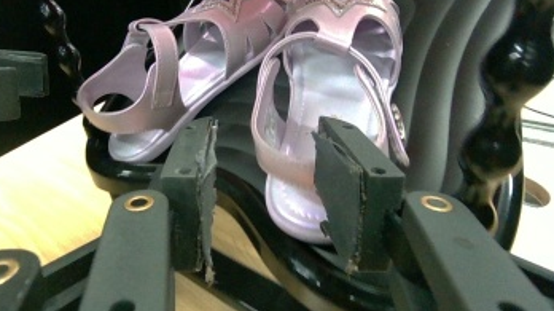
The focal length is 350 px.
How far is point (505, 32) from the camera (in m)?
0.088
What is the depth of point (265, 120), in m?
0.159
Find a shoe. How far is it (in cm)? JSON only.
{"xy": [339, 47], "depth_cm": 16.2}
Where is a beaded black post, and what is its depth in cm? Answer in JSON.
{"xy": [519, 64], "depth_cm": 8.6}
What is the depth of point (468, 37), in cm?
20.6
